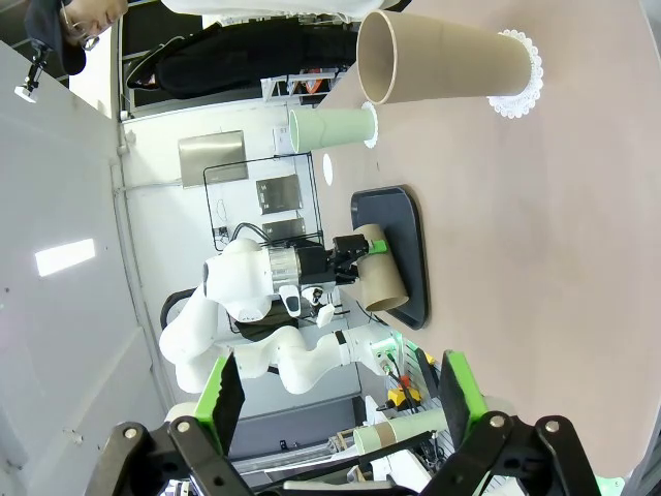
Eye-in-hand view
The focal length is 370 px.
- Could you check if the table at pixel (x=559, y=258) is closer to the camera than 600 mm?
= Yep
- Could you check if the mint green cup at pixel (x=332, y=129) is closer to the camera than 2000 mm?
= Yep
- Could you check if the point at (x=556, y=100) is closer to the camera than 150 mm?
= Nope
- Could you check if the point at (x=558, y=331) is closer to the camera than 800 mm?
= Yep
